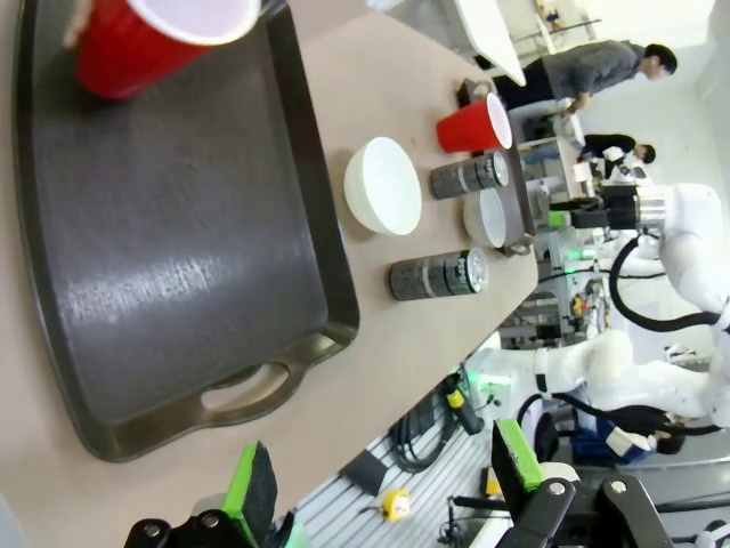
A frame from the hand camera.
Prompt: Can you tell how far the red cup at (148, 41) is from the camera? (Unit: cm)
Response: ~16.9 cm

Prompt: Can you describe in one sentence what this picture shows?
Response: A gripper with green-marked fingers is near a table holding dark trays, cups, bowls and cans, with white robot arms and people in the background of a lab-like room.

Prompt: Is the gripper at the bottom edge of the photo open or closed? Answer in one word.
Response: Open

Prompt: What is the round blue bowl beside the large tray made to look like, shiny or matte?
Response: The bowl beside the large tray is white, not blue.

Prompt: how far away is the cream bowl at (383, 184) from the camera in this shot
(Unit: cm)
Response: ~43.8 cm

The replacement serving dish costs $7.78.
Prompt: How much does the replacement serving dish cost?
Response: The replacement serving dish costs $7.78.

